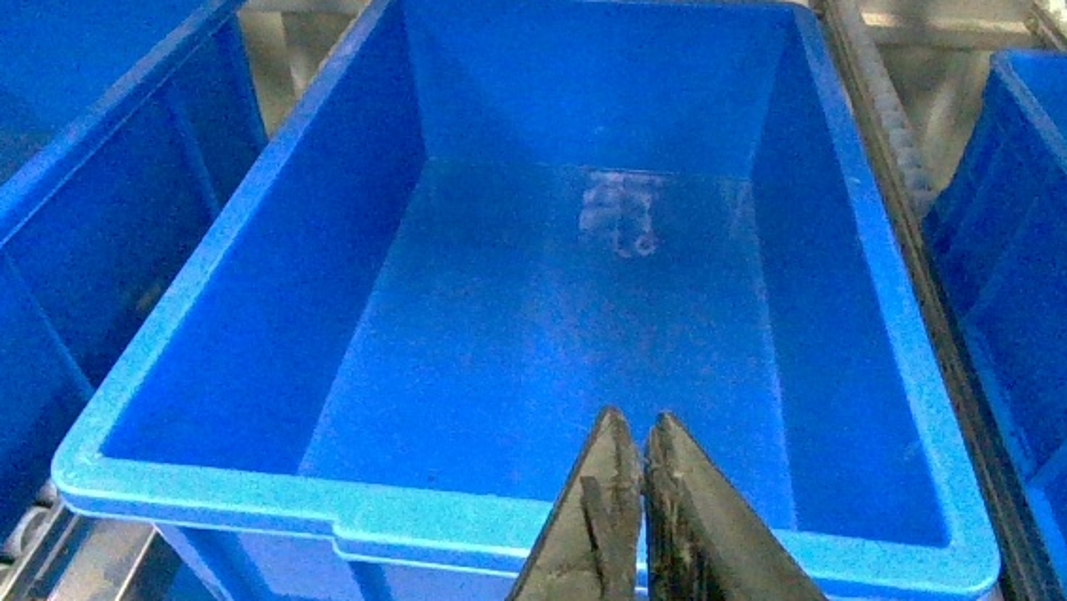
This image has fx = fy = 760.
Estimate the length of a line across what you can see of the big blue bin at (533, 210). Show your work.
Actual span ≈ 37.5 cm
Edge pixels: (134, 340), (908, 280)
Apparent span = √((908 − 134)² + (340 − 280)²) = 776 px
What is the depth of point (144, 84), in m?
0.48
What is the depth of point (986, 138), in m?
0.53
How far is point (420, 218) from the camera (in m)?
0.68
